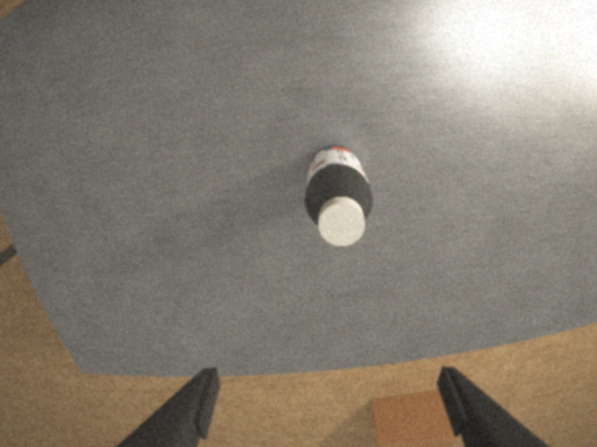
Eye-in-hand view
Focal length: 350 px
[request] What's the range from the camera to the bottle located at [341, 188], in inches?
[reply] 9.6 inches
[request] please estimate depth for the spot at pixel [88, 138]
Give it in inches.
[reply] 14.8 inches
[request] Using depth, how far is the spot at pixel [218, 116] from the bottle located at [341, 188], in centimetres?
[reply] 18.8 centimetres
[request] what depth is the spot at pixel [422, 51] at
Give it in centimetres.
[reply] 32.1 centimetres
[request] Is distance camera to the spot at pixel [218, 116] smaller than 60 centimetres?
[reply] yes
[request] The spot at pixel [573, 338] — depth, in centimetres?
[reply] 133.4 centimetres
